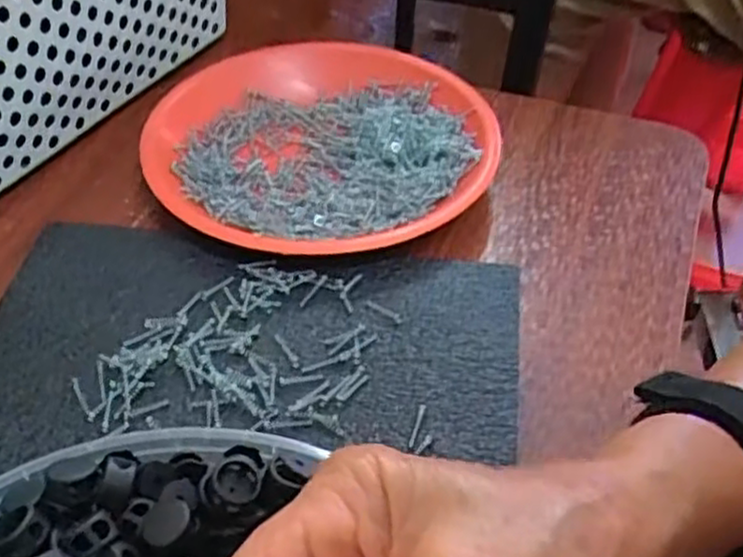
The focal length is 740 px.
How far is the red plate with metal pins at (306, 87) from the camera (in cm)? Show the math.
Opposite edges: (140, 147), (503, 147)
True span: about 20.8 cm
Span in pixels = 503 - 140 = 363 px
Distance from the camera = focal length * true span / span in pixels = 740 * 20.8 / 363 = 42.4 cm
